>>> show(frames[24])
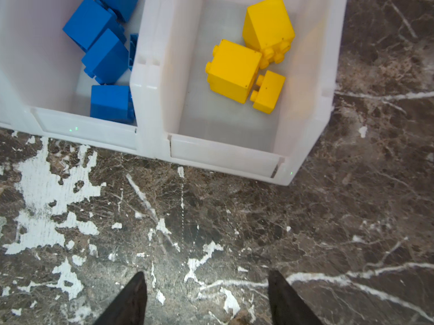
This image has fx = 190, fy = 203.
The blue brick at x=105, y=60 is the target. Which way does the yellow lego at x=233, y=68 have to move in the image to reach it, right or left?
Left.
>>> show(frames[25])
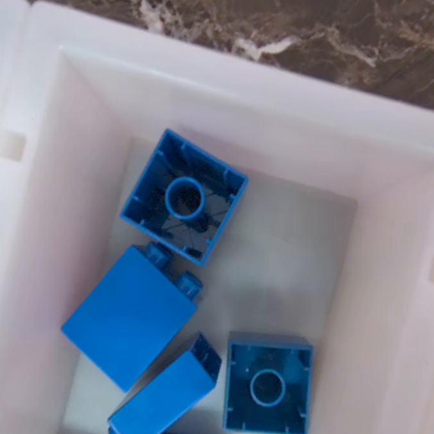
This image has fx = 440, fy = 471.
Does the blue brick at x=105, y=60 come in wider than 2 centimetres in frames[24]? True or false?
True.
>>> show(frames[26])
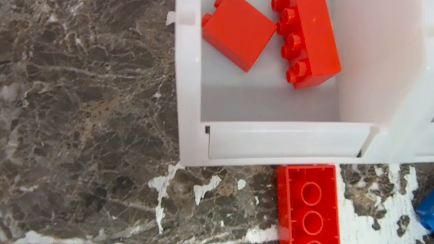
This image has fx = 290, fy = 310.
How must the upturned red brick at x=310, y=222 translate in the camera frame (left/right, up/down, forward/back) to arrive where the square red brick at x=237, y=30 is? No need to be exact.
Left: 4 centimetres, up: 11 centimetres, forward: 1 centimetre.
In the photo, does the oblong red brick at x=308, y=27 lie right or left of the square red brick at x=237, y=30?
Right.
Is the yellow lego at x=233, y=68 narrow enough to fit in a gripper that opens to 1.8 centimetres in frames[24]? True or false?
False.
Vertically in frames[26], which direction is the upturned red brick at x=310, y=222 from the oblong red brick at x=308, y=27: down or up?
Down.
